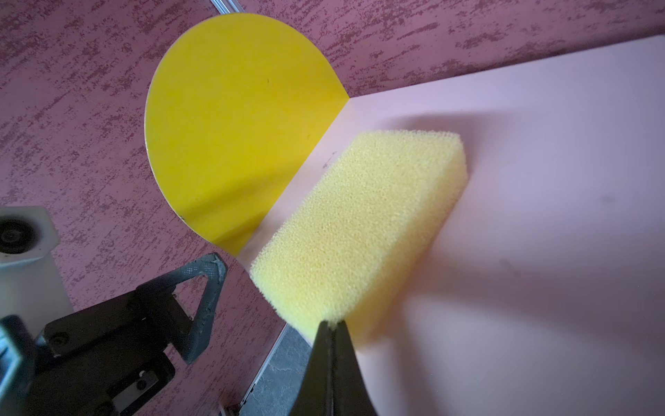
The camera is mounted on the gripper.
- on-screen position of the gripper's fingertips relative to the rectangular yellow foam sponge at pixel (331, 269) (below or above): Below.
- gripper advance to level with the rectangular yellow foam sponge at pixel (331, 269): 2 centimeters.
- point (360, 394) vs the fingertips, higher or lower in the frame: Lower.
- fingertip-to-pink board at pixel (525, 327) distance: 7 centimeters.
